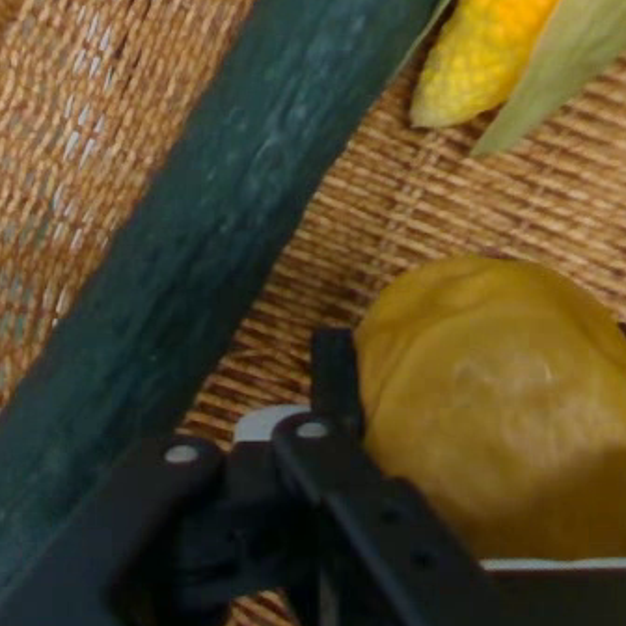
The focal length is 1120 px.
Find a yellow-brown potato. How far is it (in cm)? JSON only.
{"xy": [509, 405], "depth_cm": 15.4}
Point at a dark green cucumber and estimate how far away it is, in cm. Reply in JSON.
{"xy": [235, 220], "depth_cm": 24.3}
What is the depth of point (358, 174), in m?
0.293
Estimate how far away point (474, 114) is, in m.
0.276
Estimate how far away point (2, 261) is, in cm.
28.5
